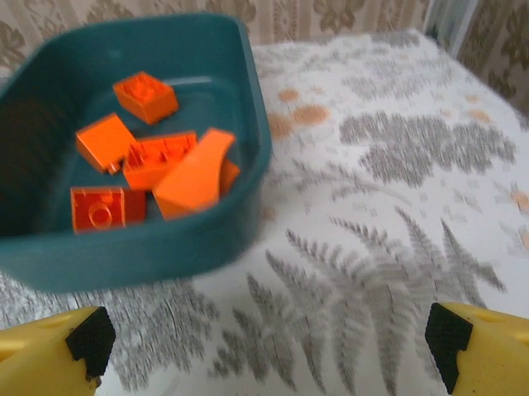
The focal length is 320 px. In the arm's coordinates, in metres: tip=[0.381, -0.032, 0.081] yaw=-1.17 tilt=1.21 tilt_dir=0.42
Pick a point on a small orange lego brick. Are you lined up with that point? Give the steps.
Small orange lego brick: at (147, 98)
Spot straight below the gripper: (279, 385)
Error right in the image ≈ -0.101 m
Error up in the image ≈ 0.210 m
Image right, in the arm's axes = (cos(yaw), sin(yaw)) = (cos(-1.17), sin(-1.17)) = (0.390, -0.921)
Image up, in the arm's axes = (-sin(yaw), cos(yaw)) = (0.921, 0.390)
Move = error right × image right + error up × image up = -0.101 × (0.390, -0.921) + 0.210 × (0.921, 0.390) = (0.154, 0.175) m
Target = tip + move = (0.381, -0.032) + (0.154, 0.175) = (0.535, 0.143) m
Length of the move = √(0.154² + 0.175²) = 0.233 m
Lined up (within 0.02 m)? 0.233 ≥ 0.02, so no
